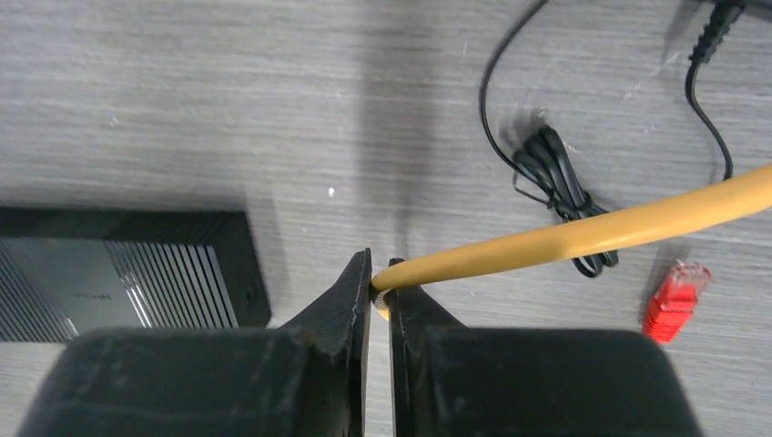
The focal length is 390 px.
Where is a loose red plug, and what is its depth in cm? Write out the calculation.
Location: (675, 291)
Edges: (658, 288), (693, 314)
Apparent size = √((693 − 658)² + (314 − 288)²) = 44 px
Real size ≈ 1.7 cm
Depth = focal length × real size / apparent size = 390 × 1.7 / 44 = 15.1 cm
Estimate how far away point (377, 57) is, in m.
0.137
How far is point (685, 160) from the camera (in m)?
0.144
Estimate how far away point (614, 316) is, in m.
0.184
